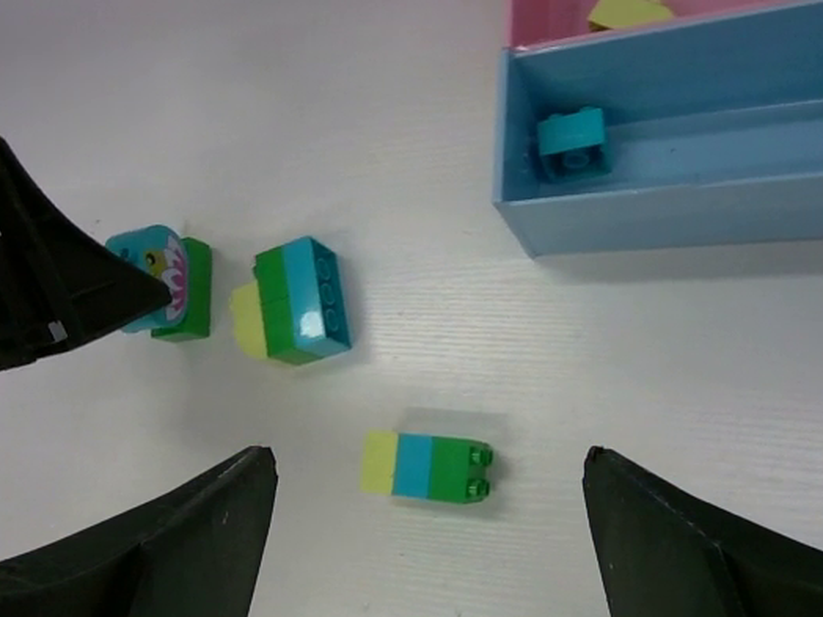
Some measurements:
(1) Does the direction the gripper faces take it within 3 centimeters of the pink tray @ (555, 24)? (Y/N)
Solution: N
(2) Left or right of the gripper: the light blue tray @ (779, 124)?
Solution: In the photo, the light blue tray @ (779, 124) is found to the right of the gripper.
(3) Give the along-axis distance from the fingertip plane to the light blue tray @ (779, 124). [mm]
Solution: Moving straight along its axis, the tool tip reaches the level of the light blue tray @ (779, 124) after 205 millimeters.
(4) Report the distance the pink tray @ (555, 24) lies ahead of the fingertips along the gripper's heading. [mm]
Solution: The remaining forward travel before the fingers are even with the pink tray @ (555, 24) is 295 millimeters.
